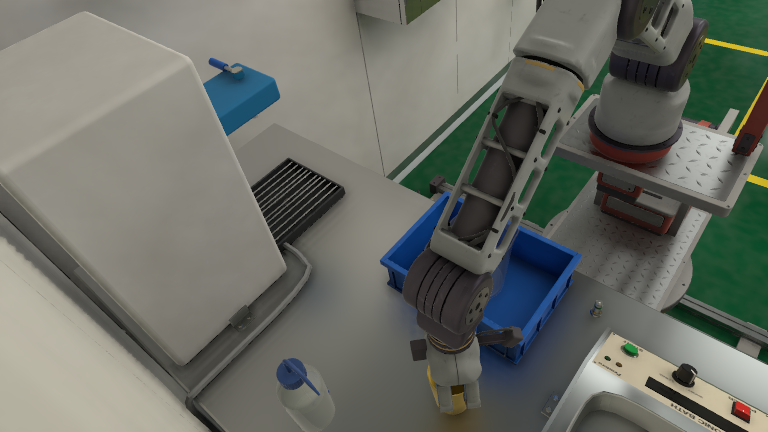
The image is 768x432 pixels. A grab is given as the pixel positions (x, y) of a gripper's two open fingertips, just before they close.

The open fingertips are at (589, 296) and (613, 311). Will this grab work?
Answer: No

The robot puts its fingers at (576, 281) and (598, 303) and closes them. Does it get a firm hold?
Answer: No

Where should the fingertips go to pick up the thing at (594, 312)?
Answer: [[595, 325], [597, 298]]

